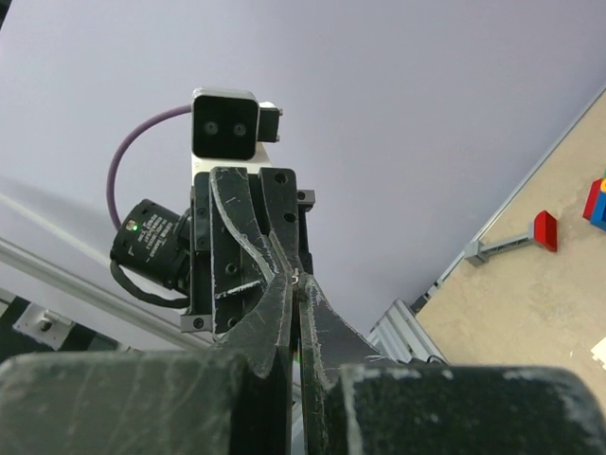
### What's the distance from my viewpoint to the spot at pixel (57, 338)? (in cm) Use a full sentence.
As far as I can tell, the spot at pixel (57, 338) is 104.7 centimetres from the camera.

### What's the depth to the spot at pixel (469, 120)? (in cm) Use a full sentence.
Seen from the camera, the spot at pixel (469, 120) lies at a depth of 77.4 centimetres.

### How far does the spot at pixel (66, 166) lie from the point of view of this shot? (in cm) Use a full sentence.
Relative to the camera, the spot at pixel (66, 166) sits at a depth of 78.5 centimetres.

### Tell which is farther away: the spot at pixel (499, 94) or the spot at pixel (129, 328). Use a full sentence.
Between the spot at pixel (129, 328) and the spot at pixel (499, 94), the one that lies farther from the camera is the spot at pixel (129, 328).

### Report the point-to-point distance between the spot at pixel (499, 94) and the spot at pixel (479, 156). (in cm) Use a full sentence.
As the crow flies, the spot at pixel (499, 94) to the spot at pixel (479, 156) is 11.7 centimetres.

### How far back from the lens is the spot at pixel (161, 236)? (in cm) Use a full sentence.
The spot at pixel (161, 236) lies at roughly 30.8 centimetres from the camera.

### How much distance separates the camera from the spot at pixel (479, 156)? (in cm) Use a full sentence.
The depth of the spot at pixel (479, 156) is 80.0 centimetres.

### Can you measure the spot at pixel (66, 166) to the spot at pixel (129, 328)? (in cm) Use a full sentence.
A straight line from the spot at pixel (66, 166) to the spot at pixel (129, 328) would be 38.4 centimetres long.

